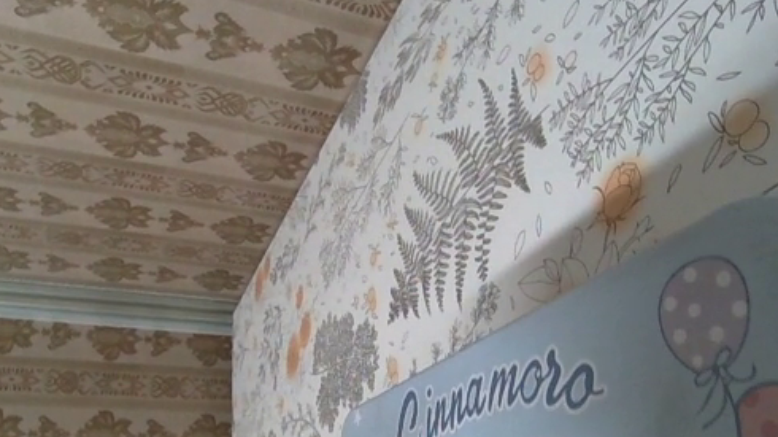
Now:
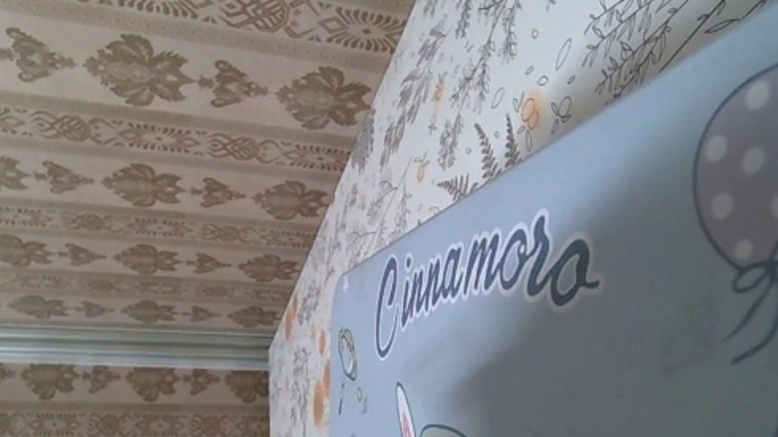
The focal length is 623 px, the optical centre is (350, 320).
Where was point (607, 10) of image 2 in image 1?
out of view
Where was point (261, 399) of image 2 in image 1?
[222, 363]
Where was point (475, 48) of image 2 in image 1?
[481, 11]
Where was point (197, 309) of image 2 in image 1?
[164, 269]
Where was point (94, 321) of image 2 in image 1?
[56, 277]
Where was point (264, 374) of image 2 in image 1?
[226, 338]
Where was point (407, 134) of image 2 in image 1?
[404, 92]
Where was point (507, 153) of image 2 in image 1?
[510, 103]
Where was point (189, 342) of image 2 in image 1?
[152, 303]
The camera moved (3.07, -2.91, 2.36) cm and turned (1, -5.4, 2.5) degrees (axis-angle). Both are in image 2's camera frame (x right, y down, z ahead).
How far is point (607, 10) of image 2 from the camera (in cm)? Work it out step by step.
Match in image 1: out of view, so can't triangulate
Depth ≈ 19.0 cm
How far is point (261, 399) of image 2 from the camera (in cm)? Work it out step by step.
Match in image 1: (222, 363)
Lens distortion: small
Corrected for the turn = (222, 363) rotated by (-1, 5.4, -2.5) degrees = (284, 377)
Parallax in x = 284 − 261 = 23 px
Pixels from centre = 284 − 350 = -66 px
Depth = (focal length × move right − pixels from centre × move ahead) ÷ parallax = (623 × 3.07 − (-66) × 2.36) ÷ 23 = (1912.61 − (-155.76)) ÷ 23 = 2068.37 ÷ 23 = 89.9 cm
